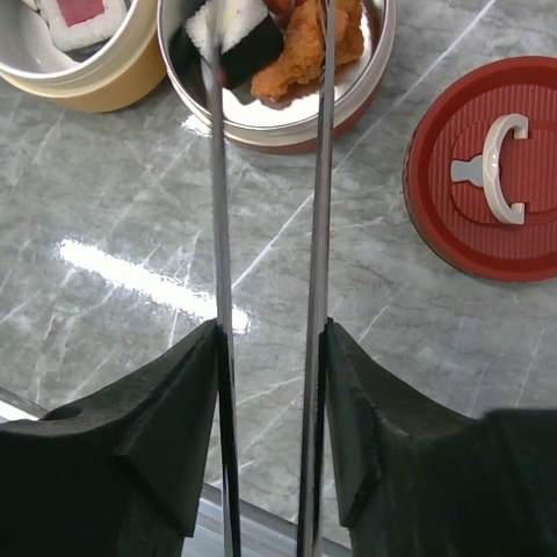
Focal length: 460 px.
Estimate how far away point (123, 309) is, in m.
0.29
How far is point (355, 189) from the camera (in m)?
0.26
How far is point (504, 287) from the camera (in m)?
0.25
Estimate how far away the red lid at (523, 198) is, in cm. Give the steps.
Physical size ≈ 11.5 cm
Edges: (523, 57), (523, 282)
Size in pixels = 282 − 57 = 225 px
Distance = focal length × physical size ÷ size in pixels = 460 × 11.5 ÷ 225 = 23.5 cm
